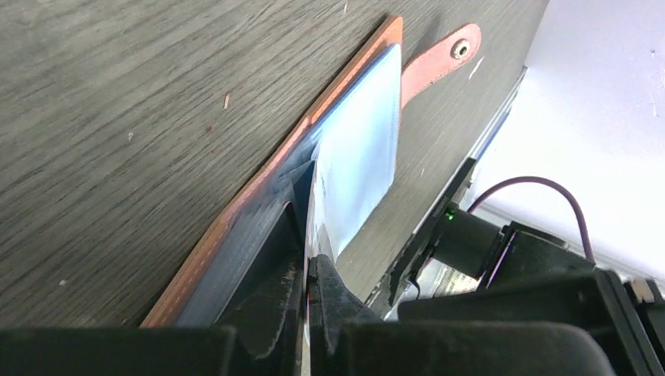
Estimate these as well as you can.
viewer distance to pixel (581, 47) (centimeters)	58
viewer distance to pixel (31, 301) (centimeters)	8
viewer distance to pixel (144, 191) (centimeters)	9
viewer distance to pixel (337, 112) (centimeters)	15
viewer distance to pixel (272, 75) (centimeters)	11
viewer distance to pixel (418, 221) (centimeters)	42
